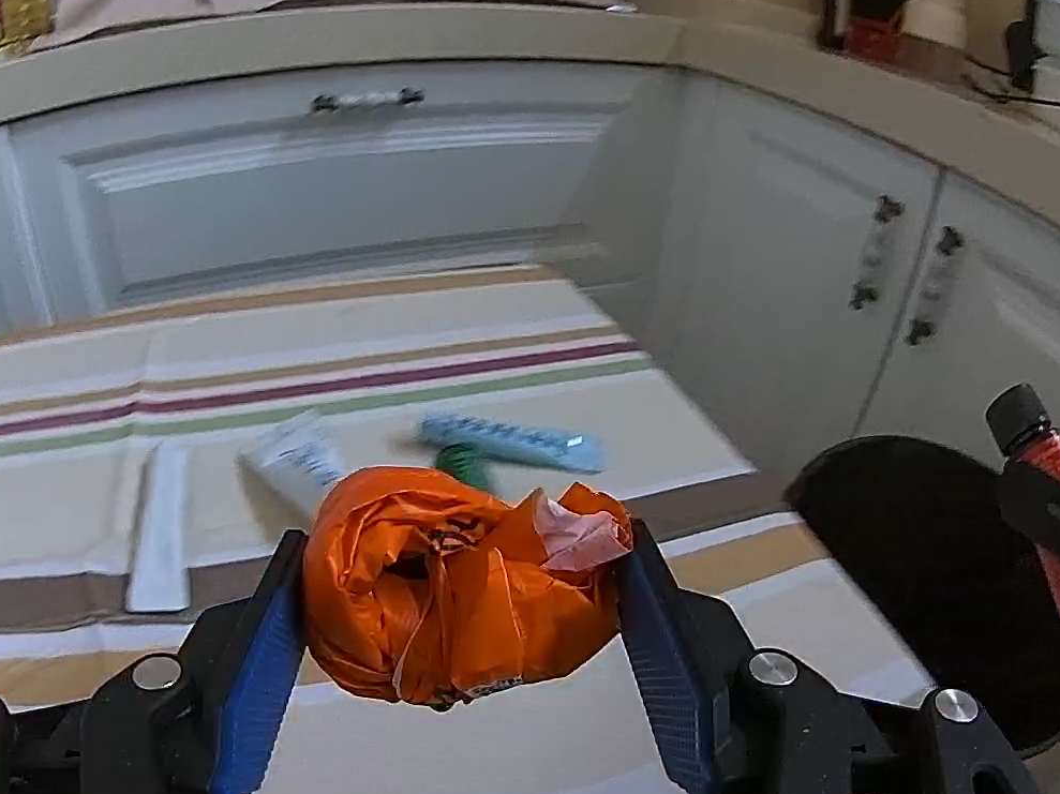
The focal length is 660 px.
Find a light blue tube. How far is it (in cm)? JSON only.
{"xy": [569, 451], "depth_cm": 30.2}
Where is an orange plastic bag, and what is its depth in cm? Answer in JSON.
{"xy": [444, 596], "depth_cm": 9.3}
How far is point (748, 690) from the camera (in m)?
0.07
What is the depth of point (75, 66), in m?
0.51
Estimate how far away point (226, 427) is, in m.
0.32
